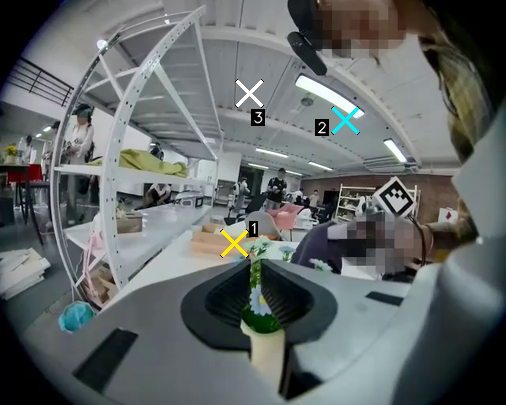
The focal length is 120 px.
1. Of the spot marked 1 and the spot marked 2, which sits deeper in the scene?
spot marked 2
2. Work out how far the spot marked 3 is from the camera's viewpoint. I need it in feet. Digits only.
6.1
